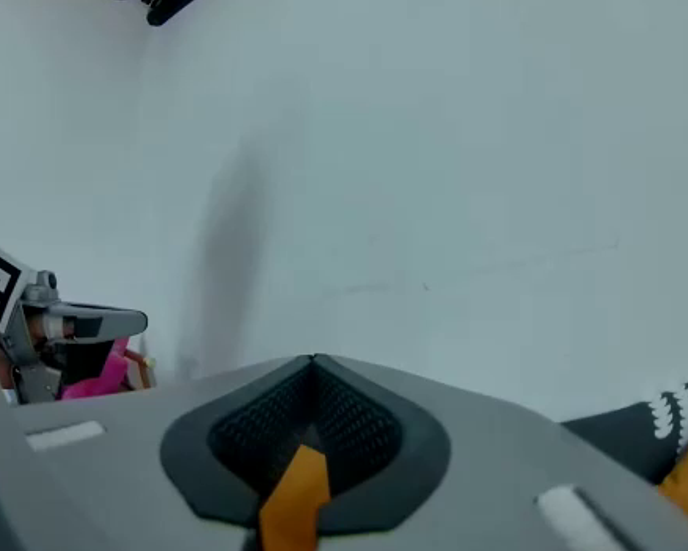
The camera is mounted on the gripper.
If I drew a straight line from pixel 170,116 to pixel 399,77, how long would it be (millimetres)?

Approx. 803 mm

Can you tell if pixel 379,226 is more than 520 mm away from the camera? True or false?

False

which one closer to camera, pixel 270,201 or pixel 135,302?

Pixel 270,201

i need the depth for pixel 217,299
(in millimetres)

Approx. 587 mm

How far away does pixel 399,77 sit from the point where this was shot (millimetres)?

Approx. 341 mm

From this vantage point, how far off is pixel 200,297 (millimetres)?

Approx. 618 mm

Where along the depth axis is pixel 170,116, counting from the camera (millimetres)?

Approx. 600 mm

